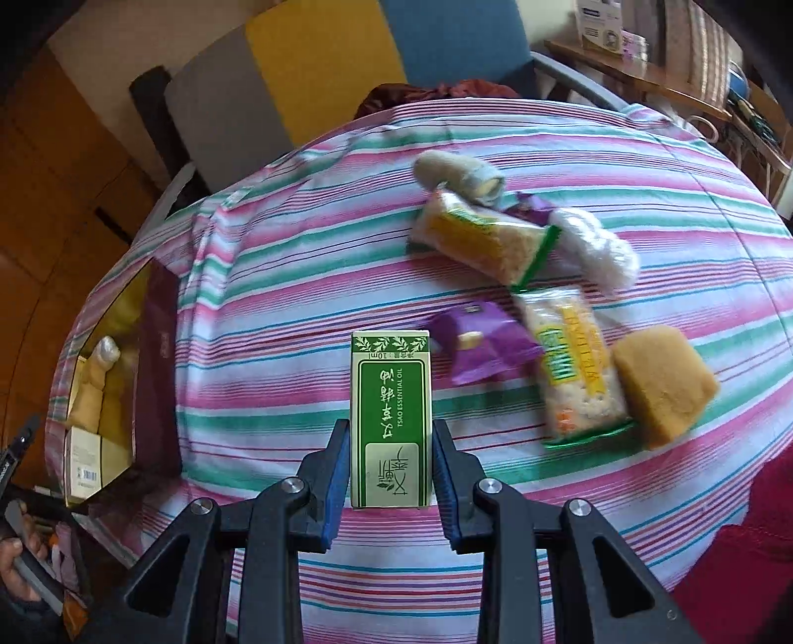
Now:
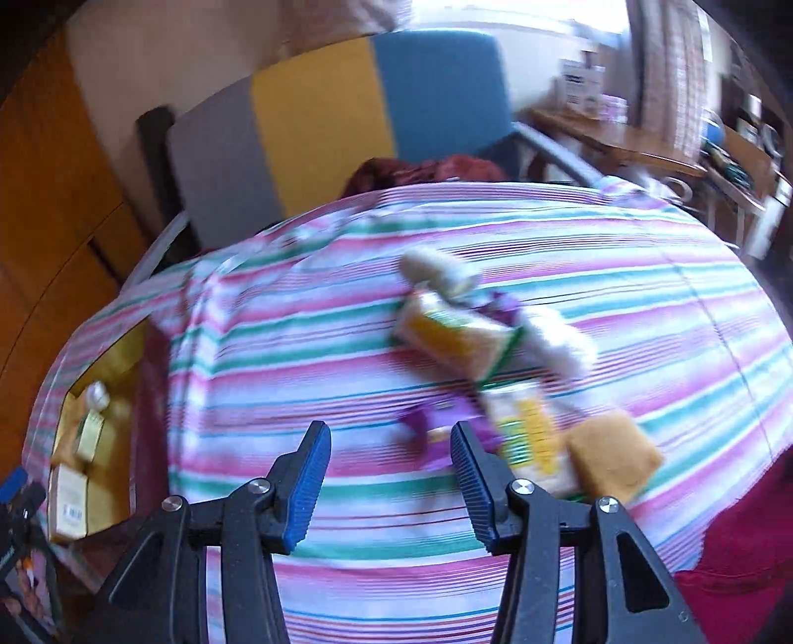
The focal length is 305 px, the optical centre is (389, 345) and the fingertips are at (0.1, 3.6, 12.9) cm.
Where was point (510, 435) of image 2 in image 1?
[551, 345]
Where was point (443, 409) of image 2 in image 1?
[473, 314]
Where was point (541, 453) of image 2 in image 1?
[586, 368]
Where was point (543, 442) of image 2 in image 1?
[587, 356]
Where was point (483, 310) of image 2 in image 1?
[512, 211]
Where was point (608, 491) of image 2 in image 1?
[661, 418]
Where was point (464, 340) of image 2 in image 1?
[492, 240]
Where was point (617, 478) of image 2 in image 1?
[671, 404]
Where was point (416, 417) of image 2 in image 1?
[442, 328]
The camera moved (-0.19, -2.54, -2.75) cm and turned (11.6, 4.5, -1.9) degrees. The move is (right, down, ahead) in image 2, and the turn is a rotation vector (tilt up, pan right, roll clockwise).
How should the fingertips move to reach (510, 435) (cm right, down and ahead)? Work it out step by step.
In image 1: (551, 345)
Lens distortion: too large to triangulate
Depth ≈ 18.9 cm
Right of the camera ≈ 8.2 cm
Down from the camera ≈ 6.1 cm
Offset = (right, down, depth) − fingertips = (8.2, 6.1, 18.9) − (0.1, 3.6, 12.9) = (8.1, 2.5, 6.0) cm
Is that point where the fingertips would close? no
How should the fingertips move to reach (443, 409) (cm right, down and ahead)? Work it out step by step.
In image 1: (473, 314)
Lens distortion: too large to triangulate
Depth ≈ 20.1 cm
Right of the camera ≈ 3.6 cm
Down from the camera ≈ 4.4 cm
Offset = (right, down, depth) − fingertips = (3.6, 4.4, 20.1) − (0.1, 3.6, 12.9) = (3.5, 0.8, 7.2) cm
Is that point where the fingertips would close? no
